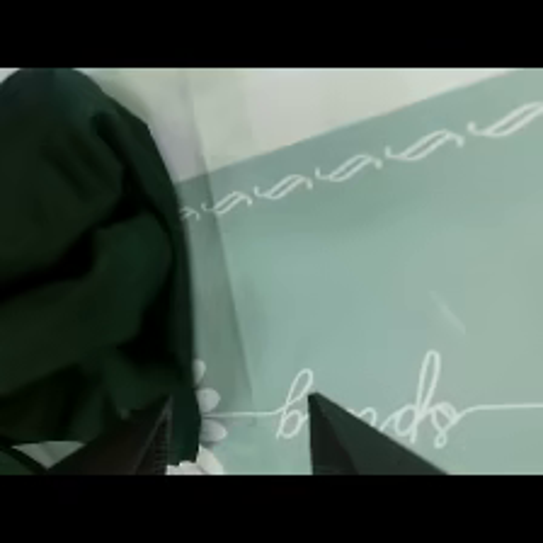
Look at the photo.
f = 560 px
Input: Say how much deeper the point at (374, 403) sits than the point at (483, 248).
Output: 3.9 cm
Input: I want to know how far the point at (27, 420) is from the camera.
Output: 32.1 cm
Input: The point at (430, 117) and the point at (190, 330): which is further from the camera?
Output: the point at (190, 330)
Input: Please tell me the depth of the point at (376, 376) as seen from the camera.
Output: 26.8 cm
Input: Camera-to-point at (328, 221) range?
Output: 26.9 cm
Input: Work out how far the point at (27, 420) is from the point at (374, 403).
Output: 19.5 cm
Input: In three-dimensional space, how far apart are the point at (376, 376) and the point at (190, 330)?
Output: 10.7 cm
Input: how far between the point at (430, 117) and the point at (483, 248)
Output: 6.0 cm
